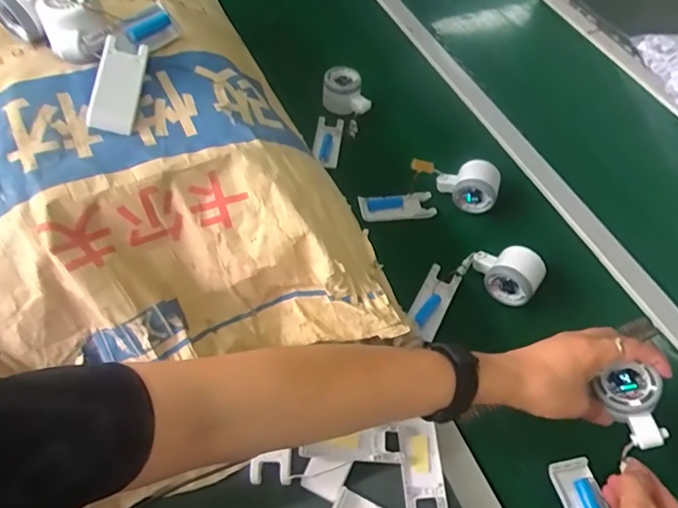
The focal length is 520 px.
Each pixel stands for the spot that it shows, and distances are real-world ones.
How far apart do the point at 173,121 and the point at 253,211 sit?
0.130 metres

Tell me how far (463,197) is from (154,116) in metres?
0.426

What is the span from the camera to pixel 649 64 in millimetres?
999

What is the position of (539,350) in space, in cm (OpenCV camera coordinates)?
(17.9, 8.6, 46.2)

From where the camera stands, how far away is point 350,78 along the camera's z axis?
2.766ft

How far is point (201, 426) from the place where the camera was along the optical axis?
0.332 m

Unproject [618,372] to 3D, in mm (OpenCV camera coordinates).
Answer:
(264, 113, 489)

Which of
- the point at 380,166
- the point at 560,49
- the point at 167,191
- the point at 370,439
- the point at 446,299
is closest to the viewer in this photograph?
the point at 167,191

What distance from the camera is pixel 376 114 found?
863mm

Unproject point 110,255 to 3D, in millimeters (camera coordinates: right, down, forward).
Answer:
(-197, 1, 445)

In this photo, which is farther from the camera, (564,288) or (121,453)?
(564,288)

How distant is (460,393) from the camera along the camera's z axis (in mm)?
423

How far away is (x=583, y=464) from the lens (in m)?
0.505

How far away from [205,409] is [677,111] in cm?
99.0

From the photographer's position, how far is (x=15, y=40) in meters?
0.572

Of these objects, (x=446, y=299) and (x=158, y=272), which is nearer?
(x=158, y=272)

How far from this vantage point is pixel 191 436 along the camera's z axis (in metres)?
0.330

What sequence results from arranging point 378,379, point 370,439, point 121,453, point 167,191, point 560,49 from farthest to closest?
point 560,49
point 370,439
point 167,191
point 378,379
point 121,453

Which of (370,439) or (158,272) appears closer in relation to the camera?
(158,272)

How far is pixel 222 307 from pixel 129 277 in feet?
0.287

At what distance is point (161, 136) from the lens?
497 mm

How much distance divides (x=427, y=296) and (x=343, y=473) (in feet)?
0.779

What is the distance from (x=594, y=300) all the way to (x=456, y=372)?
0.360 metres
